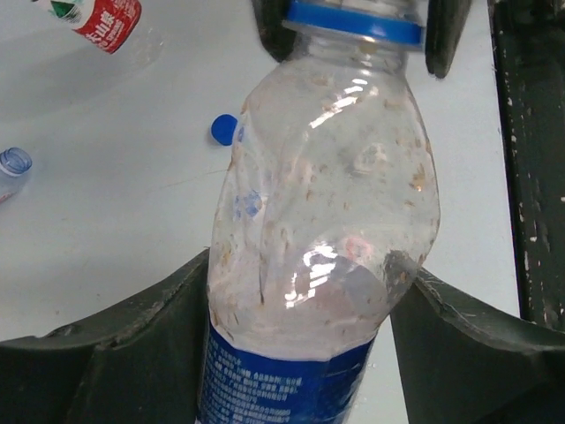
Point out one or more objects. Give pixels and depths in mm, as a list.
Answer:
- blue cap [222,129]: 391 mm
- blue label [278,387]: 95 mm

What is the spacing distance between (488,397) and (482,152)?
11.38 inches

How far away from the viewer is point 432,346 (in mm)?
89

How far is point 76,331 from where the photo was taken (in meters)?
0.076

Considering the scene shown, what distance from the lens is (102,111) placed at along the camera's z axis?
0.471 meters

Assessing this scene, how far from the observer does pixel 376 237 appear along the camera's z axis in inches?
3.57

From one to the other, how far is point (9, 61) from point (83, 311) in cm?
38.8

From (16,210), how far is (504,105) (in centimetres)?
55.0

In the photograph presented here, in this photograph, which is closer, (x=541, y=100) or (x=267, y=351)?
(x=267, y=351)

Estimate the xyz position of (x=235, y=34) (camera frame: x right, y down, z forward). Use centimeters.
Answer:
(-5.2, -19.8, 42.5)

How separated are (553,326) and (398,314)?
0.213 m

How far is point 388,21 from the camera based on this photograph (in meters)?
0.078

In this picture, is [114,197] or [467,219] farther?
[114,197]

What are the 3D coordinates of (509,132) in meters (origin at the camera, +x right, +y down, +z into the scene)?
(0.189, -0.066, 0.300)

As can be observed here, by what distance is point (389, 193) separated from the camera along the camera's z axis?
0.299ft

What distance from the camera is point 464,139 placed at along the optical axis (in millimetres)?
312

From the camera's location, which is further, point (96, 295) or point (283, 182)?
point (96, 295)

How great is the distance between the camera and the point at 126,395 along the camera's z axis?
0.072m
